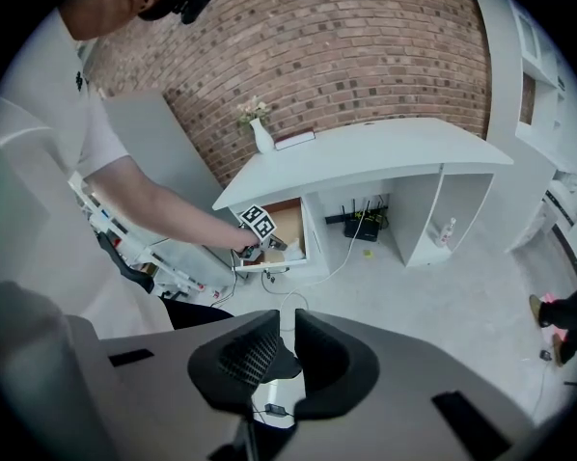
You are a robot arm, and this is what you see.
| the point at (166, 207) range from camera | 24.7 centimetres |
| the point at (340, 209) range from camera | 117.2 centimetres |
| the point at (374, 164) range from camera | 39.7 centimetres |
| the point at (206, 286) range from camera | 120.3 centimetres |
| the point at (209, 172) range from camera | 101.2 centimetres |
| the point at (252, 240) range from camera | 40.6 centimetres |
